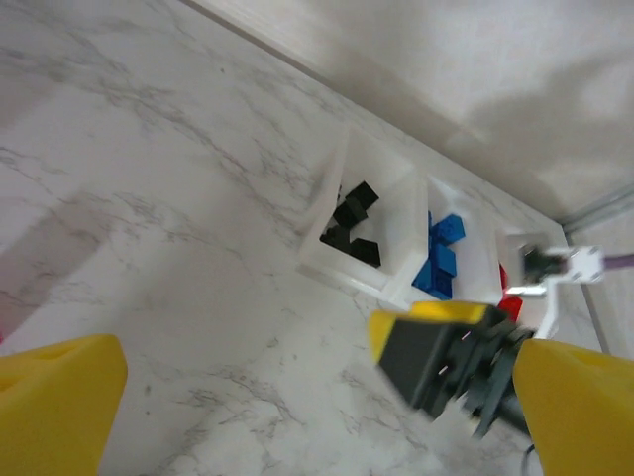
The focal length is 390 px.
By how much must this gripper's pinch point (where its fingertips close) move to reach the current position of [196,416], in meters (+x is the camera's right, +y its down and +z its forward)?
(-0.096, 0.115, 0.213)

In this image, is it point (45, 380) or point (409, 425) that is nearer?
point (45, 380)

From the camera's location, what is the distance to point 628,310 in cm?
72.5

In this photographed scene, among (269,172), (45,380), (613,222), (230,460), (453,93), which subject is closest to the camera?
(45,380)

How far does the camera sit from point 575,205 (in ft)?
2.762

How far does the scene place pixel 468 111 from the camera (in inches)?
26.19

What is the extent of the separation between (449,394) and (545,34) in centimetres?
54.9

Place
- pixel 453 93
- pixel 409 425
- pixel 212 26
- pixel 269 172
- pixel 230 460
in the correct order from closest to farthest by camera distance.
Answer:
pixel 230 460 → pixel 409 425 → pixel 269 172 → pixel 212 26 → pixel 453 93

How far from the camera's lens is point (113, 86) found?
41.0cm

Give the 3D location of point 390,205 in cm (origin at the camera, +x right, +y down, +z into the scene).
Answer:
(9.7, -3.9, 50.1)

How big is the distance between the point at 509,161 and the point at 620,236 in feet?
0.954

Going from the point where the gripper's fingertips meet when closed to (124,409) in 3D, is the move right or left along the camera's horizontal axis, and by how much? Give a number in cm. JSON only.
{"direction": "left", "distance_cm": 14.3}

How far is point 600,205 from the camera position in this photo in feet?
2.694

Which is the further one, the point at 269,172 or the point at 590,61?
the point at 590,61

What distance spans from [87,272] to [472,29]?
571mm

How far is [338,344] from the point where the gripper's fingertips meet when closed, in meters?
0.326

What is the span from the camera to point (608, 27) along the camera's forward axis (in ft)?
1.723

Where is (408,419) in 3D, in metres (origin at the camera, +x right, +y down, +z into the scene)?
(0.099, 0.196, 0.412)

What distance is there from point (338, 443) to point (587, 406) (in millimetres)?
329

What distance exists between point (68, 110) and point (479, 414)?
43.0cm

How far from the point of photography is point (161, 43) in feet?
1.560

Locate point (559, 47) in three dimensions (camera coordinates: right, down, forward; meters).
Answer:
(0.352, -0.273, 0.555)

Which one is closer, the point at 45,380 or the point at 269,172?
the point at 45,380

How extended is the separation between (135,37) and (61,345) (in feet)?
1.587

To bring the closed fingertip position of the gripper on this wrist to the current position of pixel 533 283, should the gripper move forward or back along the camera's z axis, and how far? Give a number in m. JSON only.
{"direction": "forward", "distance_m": 0.141}

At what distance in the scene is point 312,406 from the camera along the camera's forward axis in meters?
0.363

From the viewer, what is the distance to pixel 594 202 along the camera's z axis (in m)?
0.826
